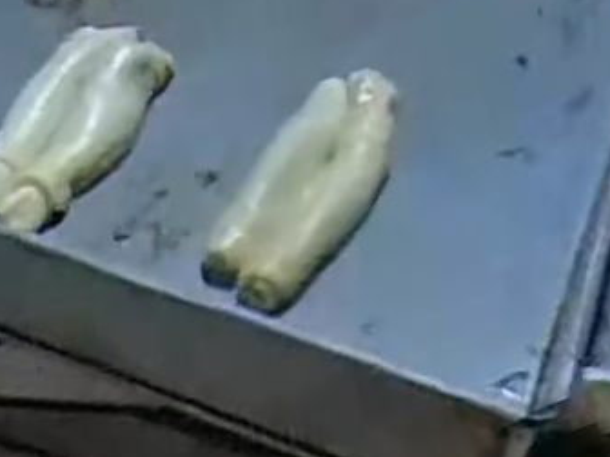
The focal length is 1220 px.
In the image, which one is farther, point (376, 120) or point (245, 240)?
point (376, 120)

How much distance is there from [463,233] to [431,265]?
19 mm

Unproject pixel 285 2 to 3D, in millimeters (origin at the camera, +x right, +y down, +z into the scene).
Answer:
(-8, -95, 508)

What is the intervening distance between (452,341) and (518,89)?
0.135 meters

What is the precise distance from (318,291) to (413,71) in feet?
0.389

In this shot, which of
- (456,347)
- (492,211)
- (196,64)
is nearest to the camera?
(456,347)

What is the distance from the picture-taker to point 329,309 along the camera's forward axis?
0.403 metres

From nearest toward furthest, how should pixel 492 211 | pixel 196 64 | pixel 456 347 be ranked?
pixel 456 347
pixel 492 211
pixel 196 64

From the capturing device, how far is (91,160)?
420 millimetres

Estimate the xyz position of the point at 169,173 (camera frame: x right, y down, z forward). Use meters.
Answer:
(-0.048, -0.020, 0.435)

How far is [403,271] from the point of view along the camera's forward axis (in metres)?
0.413

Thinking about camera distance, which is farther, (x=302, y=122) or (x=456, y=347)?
(x=302, y=122)

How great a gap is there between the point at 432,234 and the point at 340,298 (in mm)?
43

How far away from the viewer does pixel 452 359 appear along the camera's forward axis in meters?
0.374

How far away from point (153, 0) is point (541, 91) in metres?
0.161

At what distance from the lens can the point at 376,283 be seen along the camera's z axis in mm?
410

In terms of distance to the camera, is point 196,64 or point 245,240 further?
point 196,64

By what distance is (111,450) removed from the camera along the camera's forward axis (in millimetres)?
443

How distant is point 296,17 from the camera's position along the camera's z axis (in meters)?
0.503

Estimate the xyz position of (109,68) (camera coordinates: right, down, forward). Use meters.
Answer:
(-0.070, -0.058, 0.437)

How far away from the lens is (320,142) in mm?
425

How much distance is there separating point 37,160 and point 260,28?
130 millimetres

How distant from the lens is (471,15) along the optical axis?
507 mm
